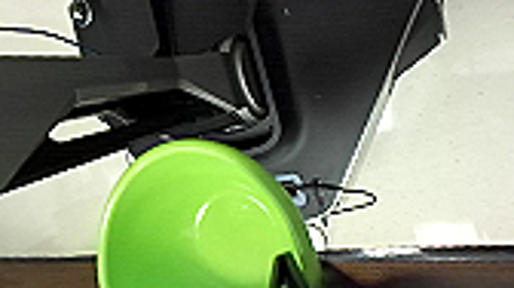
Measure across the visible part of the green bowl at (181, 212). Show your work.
Physical size ≈ 11.5 cm
Edge pixels: (105, 212), (298, 212)
Size in pixels = 298 - 105 = 193 px
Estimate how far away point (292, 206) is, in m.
0.149
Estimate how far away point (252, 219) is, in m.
0.177
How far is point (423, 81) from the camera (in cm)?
61.3
